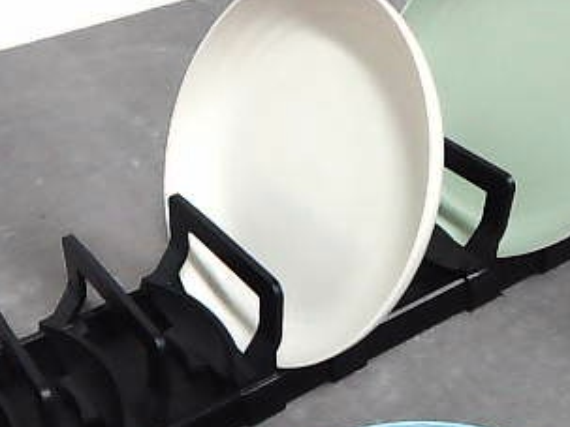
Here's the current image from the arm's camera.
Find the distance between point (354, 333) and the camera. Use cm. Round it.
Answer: 40 centimetres.
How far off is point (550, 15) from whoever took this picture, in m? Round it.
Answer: 0.53 metres.
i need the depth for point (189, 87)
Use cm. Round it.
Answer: 50 centimetres.
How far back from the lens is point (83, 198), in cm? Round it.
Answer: 61 centimetres.
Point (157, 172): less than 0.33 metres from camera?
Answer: No.
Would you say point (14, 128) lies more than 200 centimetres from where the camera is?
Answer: No.
